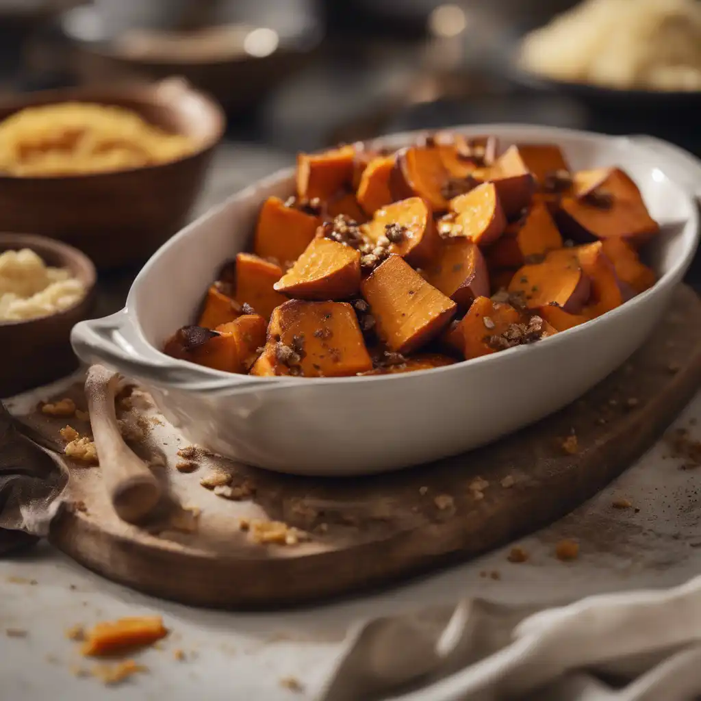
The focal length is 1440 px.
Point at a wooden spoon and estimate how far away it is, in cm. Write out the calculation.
Pixel: (117, 454)
Edge pixels: (92, 367), (141, 519)
Size in the image = sqrt((141 - 92)^2 + (519 - 367)^2) = 160 px
Physical size: about 7.4 cm
Distance = focal length * physical size / size in the image = 1440 * 7.4 / 160 = 66.6 cm
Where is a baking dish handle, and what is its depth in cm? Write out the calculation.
Pixel: (144, 358)
Edge pixels: (70, 331), (259, 387)
Size in the image = sqrt((259 - 70)^2 + (387 - 331)^2) = 197 px
Physical size: about 8.6 cm
Distance = focal length * physical size / size in the image = 1440 * 8.6 / 197 = 62.9 cm
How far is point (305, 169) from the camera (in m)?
0.799
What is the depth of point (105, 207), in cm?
89.0
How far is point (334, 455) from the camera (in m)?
0.655
